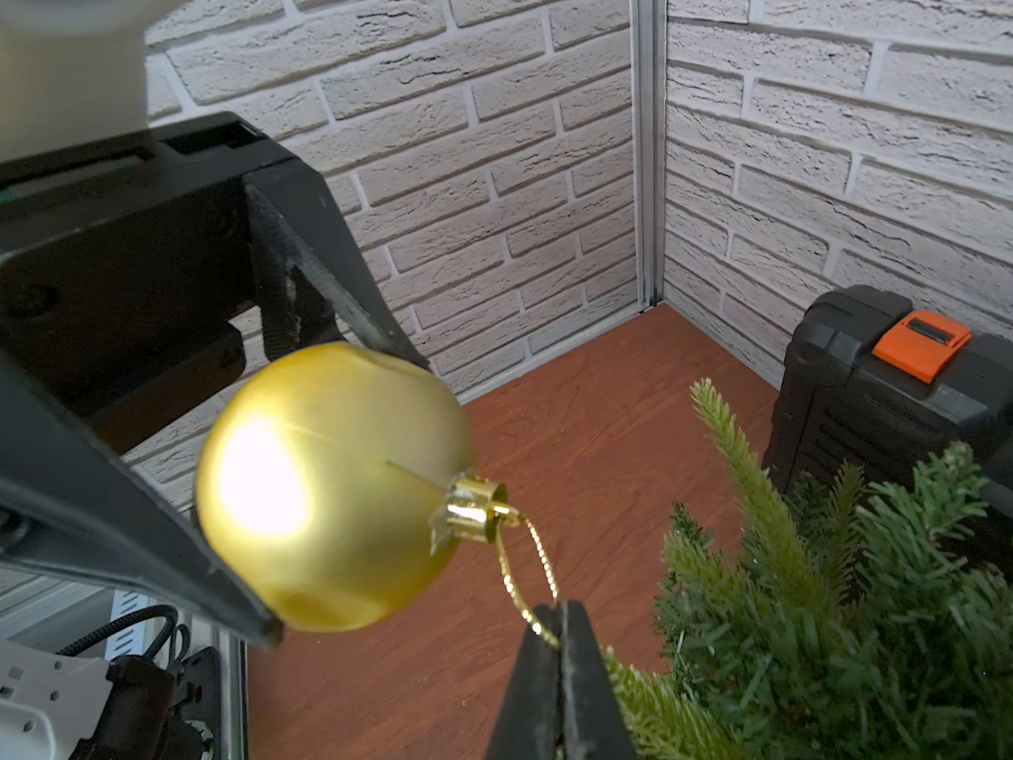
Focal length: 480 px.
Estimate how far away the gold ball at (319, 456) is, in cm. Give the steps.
Physical size: about 4.9 cm
Endpoints: (248, 383), (435, 577)
Apparent size = sqrt((435 - 248)^2 + (577 - 383)^2) = 269 px
Depth = focal length * physical size / apparent size = 480 * 4.9 / 269 = 8.7 cm
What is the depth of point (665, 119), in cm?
74.7
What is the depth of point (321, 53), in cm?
49.3
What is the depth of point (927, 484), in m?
0.158
